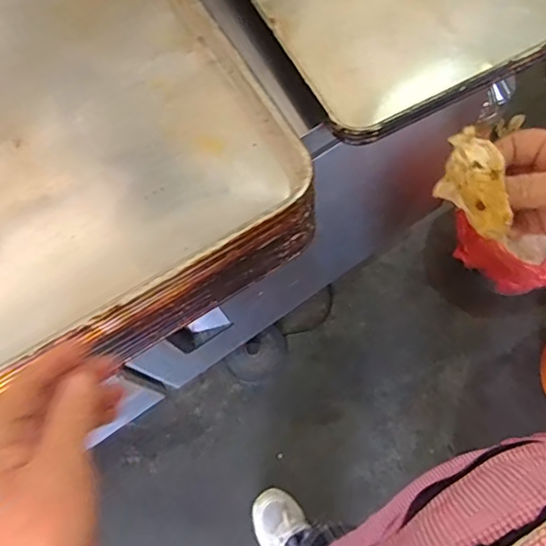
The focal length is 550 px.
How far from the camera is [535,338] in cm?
130.9

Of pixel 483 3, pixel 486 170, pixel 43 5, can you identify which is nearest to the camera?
pixel 486 170

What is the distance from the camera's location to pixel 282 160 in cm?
47.5

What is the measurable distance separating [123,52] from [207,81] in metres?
0.09

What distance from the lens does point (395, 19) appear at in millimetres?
637

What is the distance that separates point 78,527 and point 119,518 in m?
1.06

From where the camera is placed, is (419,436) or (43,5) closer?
(43,5)

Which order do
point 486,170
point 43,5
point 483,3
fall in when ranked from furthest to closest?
1. point 483,3
2. point 43,5
3. point 486,170

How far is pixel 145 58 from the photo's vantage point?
0.53 m

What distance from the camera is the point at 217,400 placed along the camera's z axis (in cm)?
133.1

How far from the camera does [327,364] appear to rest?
1331 millimetres

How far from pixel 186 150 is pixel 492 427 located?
107.9cm

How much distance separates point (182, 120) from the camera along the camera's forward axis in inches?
19.82

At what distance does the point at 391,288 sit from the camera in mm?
1378

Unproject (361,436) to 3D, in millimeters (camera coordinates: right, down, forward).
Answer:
(212, 376, 1275)

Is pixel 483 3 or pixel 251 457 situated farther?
pixel 251 457

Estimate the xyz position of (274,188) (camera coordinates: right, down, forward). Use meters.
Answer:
(0.003, -0.074, 0.471)

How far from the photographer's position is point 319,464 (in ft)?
4.12

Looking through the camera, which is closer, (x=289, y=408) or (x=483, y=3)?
(x=483, y=3)

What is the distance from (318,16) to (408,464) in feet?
3.27

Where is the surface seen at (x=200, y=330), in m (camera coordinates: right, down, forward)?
(-0.123, 0.100, 1.011)

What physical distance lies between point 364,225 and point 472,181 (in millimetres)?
1069

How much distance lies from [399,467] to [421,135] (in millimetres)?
792
